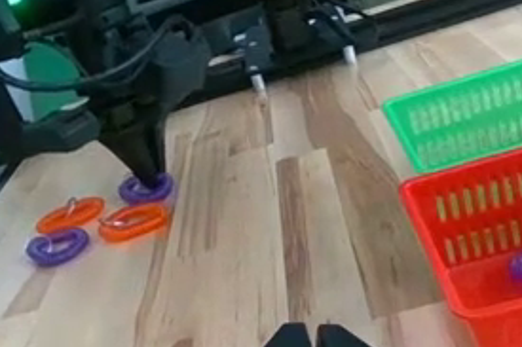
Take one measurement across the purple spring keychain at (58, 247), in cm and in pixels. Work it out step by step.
Real span ≈ 5.2 cm
Endpoints: (29, 256), (88, 239)
Span in the image = sqrt((88 - 29)^2 + (256 - 239)^2) = 61 px
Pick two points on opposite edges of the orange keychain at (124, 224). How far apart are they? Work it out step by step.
Real span ≈ 5.9 cm
Endpoints: (99, 233), (167, 210)
Span in the image = sqrt((167 - 99)^2 + (233 - 210)^2) = 72 px
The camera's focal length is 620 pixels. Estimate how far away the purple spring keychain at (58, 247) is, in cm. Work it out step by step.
Depth = focal length * real span / span in the image = 620 * 5.2 / 61 = 52.9 cm
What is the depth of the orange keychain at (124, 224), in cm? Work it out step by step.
Depth = focal length * real span / span in the image = 620 * 5.9 / 72 = 50.8 cm
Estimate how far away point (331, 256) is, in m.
0.39
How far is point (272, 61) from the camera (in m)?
0.70
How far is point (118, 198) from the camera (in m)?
0.57
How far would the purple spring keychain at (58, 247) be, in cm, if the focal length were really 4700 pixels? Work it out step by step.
Depth = focal length * real span / span in the image = 4700 * 5.2 / 61 = 400.7 cm
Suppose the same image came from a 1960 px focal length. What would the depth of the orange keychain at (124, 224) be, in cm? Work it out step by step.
Depth = focal length * real span / span in the image = 1960 * 5.9 / 72 = 160.6 cm
